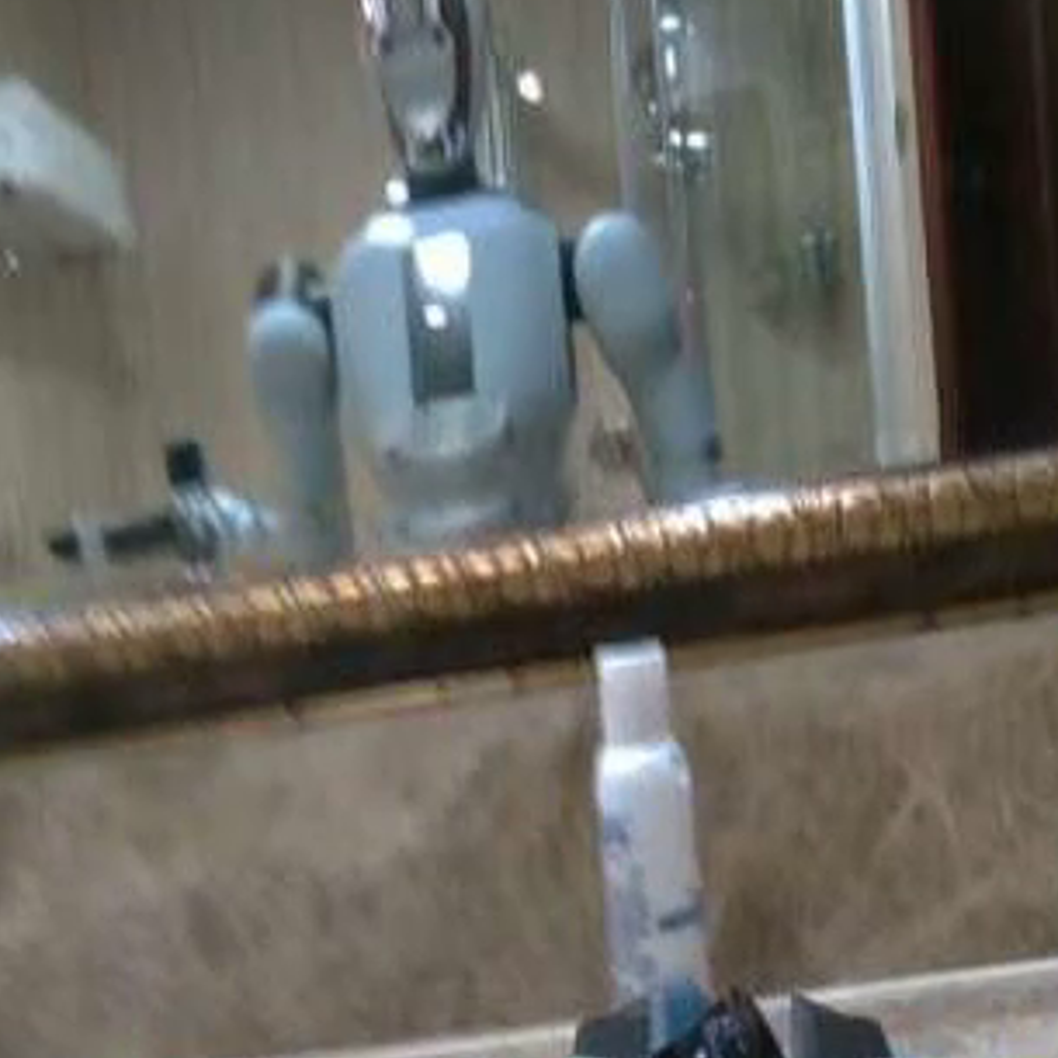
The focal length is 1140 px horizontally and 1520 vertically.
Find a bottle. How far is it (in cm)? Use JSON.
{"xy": [646, 806], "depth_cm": 43.6}
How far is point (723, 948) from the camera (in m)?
0.53
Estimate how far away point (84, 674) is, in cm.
53.3
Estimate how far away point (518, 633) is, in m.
0.52
